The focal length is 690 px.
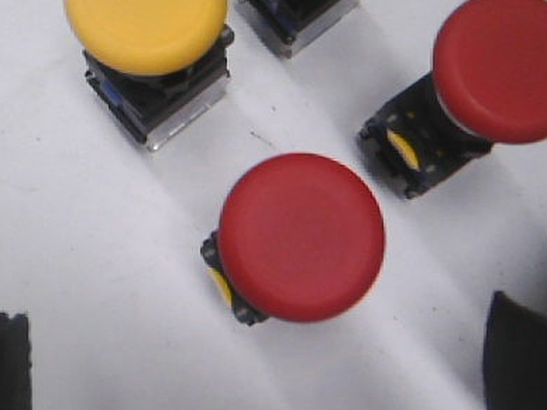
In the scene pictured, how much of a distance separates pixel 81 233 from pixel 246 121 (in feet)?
0.22

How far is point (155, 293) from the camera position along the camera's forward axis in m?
0.22

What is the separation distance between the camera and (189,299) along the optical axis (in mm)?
221

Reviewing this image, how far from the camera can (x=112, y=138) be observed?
0.23 meters

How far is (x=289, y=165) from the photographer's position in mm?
158

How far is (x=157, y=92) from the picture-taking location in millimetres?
191

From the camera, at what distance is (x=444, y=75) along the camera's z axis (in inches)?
6.57

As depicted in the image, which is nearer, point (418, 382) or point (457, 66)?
point (457, 66)

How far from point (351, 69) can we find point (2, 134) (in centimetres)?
12.0

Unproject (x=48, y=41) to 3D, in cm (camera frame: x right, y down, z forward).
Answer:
(-7.6, -5.5, 23.1)

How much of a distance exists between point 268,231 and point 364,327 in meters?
0.09

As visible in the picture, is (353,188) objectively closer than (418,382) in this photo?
Yes

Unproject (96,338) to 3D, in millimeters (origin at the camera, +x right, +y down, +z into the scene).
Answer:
(-55, 42, 216)

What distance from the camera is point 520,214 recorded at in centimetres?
23.8

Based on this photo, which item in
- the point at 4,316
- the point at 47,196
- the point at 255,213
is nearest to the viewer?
the point at 4,316

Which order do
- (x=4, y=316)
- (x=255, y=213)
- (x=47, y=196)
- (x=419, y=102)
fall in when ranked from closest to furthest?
(x=4, y=316)
(x=255, y=213)
(x=419, y=102)
(x=47, y=196)

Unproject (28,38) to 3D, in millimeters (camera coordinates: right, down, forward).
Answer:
(-82, -56, 231)

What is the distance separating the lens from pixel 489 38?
0.17m

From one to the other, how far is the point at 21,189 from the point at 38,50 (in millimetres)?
48

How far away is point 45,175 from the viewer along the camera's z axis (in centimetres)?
22.4

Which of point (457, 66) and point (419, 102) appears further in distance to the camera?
point (419, 102)

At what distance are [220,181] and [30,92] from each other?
0.228ft
